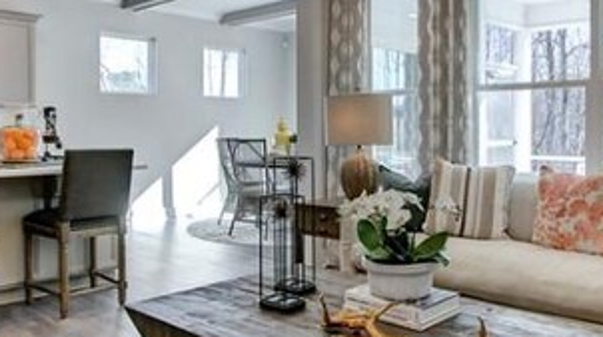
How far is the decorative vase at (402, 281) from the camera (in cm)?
211.5
